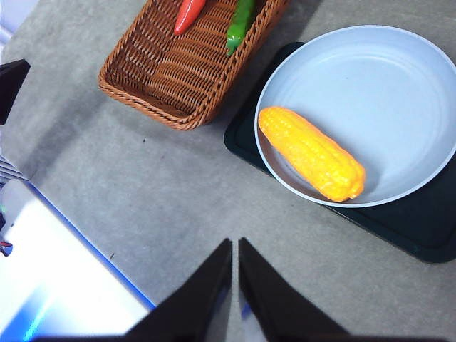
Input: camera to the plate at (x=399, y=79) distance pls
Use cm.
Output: 33.8 centimeters
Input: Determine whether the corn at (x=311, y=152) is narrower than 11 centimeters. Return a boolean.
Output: true
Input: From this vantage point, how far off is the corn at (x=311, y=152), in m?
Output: 0.308 meters
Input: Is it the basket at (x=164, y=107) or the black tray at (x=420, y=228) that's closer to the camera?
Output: the black tray
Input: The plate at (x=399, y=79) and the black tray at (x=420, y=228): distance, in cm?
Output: 15.5 centimeters
